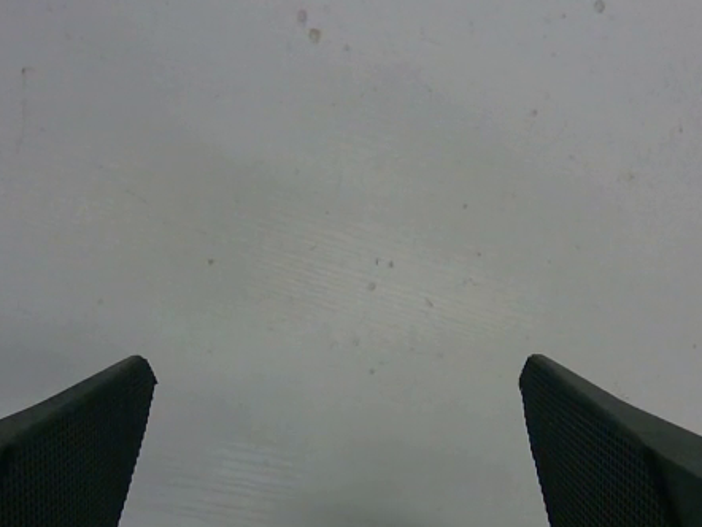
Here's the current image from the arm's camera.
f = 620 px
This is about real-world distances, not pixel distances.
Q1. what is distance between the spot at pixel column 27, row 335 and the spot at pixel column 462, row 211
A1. 23.1 cm

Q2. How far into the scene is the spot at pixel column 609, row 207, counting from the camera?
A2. 37.2 cm

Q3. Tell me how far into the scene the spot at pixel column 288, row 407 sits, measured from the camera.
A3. 31.6 cm

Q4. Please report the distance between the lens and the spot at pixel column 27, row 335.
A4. 28.9 cm

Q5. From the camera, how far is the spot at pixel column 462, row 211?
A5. 34.8 cm

